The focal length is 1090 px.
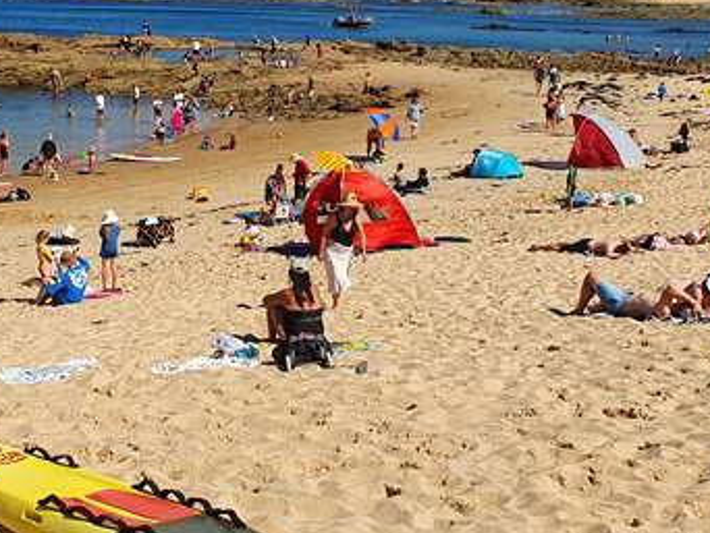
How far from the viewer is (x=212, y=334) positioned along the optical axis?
1116cm

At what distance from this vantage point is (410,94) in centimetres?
4235

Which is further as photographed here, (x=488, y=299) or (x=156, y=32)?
(x=156, y=32)

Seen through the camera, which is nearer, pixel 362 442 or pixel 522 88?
pixel 362 442

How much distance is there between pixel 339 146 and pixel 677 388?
23.9 meters

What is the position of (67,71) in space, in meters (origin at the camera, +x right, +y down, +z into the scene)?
(-12.73, -8.61, 46.81)

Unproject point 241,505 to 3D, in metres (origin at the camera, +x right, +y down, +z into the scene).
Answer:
(-0.68, 1.39, 6.59)

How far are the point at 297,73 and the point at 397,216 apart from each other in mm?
32262

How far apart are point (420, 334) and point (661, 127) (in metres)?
23.5

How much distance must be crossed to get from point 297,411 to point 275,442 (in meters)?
0.68

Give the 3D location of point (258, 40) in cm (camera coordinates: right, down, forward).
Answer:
(-567, -1334, 6322)

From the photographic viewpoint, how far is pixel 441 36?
235 ft

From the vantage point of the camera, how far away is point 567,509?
21.1 feet

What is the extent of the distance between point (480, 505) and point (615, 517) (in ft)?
2.39

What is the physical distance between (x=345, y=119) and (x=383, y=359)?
28284 mm

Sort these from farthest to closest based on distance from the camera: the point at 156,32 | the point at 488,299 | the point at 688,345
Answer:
the point at 156,32 > the point at 488,299 > the point at 688,345

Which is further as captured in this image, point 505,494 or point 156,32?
point 156,32

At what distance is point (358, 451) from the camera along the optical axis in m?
7.37

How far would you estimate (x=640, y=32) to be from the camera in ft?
251

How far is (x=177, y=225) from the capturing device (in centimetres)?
2042

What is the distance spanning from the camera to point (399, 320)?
11.6m

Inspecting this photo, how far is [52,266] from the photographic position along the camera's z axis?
1394cm

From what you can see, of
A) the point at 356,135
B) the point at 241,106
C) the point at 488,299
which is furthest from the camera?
the point at 241,106
